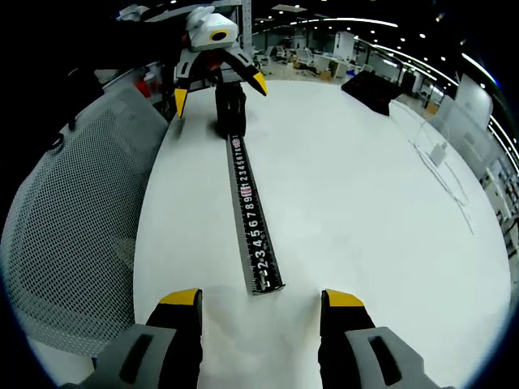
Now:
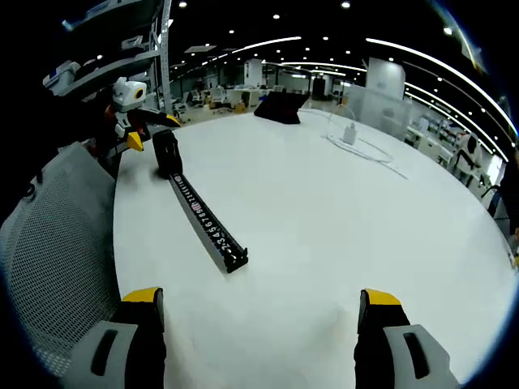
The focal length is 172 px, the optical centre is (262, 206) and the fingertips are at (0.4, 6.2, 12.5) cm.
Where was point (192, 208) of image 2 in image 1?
[240, 192]
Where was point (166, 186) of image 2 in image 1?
[221, 148]
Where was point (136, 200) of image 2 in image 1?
[182, 158]
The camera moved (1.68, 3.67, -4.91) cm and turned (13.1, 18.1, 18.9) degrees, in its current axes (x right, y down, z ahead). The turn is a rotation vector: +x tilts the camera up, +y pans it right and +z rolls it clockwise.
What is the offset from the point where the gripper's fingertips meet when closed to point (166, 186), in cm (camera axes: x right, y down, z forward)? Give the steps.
Match in image 1: (221, 148)
Lens distortion: large, but it mostly cancels out here
With the camera's turn undone = (221, 148) rotated by (-13.1, -18.1, -18.9) degrees = (148, 211)
Disparity in y = 211 - 186 = 25 px
Pixels from centre = 211 - 206 = 5 px
Depth = (focal length * move down - pixels from centre * move ahead) / disparity = (172 * 3.67 - 5 * (-4.91)) / 25 = (631.24 - (-24.55)) / 25 = 655.79 / 25 = 26.2 cm
Right of the camera: about -16.4 cm
Down from the camera: about -3.4 cm
Offset = (right, down, depth) - fingertips = (-16.4, -3.4, 26.2) - (0.4, 6.2, 12.5) = (-16.8, -9.6, 13.7) cm
Between the fingers? no
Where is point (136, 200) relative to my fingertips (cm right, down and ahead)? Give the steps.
Match in image 1: (182, 158)
Lens distortion: too large to triangulate
Depth: about 23.8 cm
Right of the camera: about -21.5 cm
Down from the camera: about -1.0 cm
Offset = (right, down, depth) - fingertips = (-21.5, -1.0, 23.8) - (0.4, 6.2, 12.5) = (-21.9, -7.2, 11.3) cm
Between the fingers? no
